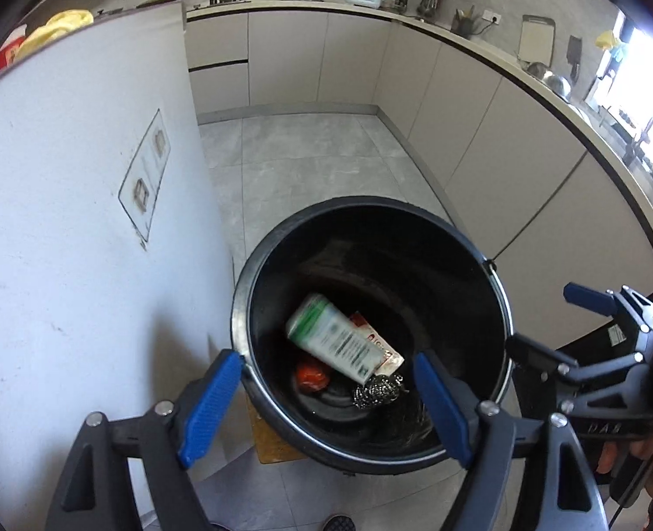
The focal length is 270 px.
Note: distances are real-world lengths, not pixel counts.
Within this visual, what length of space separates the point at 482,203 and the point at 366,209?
3.194 feet

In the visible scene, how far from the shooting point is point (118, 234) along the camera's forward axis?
18.4cm

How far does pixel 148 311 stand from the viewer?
0.23 m

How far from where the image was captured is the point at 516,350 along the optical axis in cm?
12.9

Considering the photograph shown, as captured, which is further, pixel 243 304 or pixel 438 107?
pixel 438 107

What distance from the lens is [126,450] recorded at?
4.9cm

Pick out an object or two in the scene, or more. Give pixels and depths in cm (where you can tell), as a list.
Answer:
- yellow cloth (56, 23)
- scourer (376, 391)
- white island (91, 203)
- carton (336, 339)
- red packet (378, 345)
- bin (244, 286): 19.3 cm

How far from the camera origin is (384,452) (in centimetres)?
15.3

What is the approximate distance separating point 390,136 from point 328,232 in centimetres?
162.0

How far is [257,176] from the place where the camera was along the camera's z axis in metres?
1.23

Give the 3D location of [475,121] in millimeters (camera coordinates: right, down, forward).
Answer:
(624, -617, 878)

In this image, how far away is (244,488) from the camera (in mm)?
574

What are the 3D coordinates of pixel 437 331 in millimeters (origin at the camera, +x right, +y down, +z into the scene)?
(133, 78, 293)

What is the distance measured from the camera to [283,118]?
1569mm

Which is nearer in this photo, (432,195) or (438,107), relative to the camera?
(438,107)

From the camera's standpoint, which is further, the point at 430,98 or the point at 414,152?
the point at 414,152

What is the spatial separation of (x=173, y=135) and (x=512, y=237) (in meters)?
1.09

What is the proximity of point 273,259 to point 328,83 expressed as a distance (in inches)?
67.68
